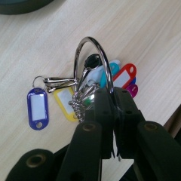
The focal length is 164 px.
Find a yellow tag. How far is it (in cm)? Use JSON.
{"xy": [64, 102], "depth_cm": 19.2}
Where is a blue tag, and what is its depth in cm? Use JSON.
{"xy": [37, 108], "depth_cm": 18.6}
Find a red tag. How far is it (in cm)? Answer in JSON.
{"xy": [125, 75], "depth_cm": 18.8}
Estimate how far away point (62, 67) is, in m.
0.186
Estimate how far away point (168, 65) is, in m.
0.209
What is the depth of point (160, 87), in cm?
21.1
